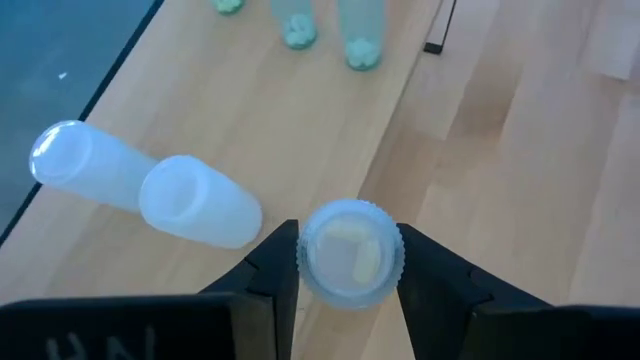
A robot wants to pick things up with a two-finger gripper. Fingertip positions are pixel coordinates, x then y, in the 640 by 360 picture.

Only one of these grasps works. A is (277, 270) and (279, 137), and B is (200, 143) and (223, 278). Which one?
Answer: B

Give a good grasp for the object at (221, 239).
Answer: [[183, 262], [236, 156]]

